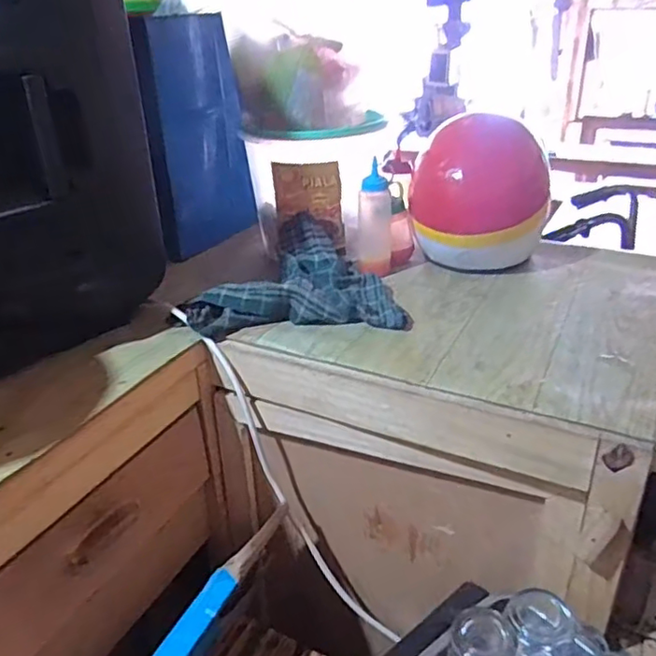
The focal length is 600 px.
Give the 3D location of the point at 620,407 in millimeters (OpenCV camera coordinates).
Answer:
(330, 90, 683)

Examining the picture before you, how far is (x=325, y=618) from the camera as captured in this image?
1013mm

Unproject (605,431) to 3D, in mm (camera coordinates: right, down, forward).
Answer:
(299, 111, 652)

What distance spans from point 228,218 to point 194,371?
0.566 m

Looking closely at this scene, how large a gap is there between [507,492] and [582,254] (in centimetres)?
52.9

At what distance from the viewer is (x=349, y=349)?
822 millimetres

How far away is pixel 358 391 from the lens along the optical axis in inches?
30.52

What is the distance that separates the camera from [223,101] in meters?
1.164

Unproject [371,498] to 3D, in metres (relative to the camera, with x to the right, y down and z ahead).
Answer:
(0.063, 0.249, 0.881)

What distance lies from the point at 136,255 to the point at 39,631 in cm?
48.5

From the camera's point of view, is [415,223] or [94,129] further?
[415,223]

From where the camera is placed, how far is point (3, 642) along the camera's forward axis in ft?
2.130

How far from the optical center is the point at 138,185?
83.1 centimetres

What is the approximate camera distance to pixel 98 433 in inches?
28.07

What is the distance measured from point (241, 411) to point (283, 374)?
0.103 metres

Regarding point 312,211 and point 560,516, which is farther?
point 312,211

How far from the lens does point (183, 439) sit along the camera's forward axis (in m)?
0.876

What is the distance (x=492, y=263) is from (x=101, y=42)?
2.277 feet

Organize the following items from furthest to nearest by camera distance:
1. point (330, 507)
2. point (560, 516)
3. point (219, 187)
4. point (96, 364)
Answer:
point (219, 187) > point (330, 507) > point (96, 364) > point (560, 516)

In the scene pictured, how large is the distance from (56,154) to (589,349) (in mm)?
718

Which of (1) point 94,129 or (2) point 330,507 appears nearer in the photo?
(1) point 94,129

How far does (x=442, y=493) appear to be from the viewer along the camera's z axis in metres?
0.813

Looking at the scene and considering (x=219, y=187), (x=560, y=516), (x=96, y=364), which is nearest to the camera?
(x=560, y=516)
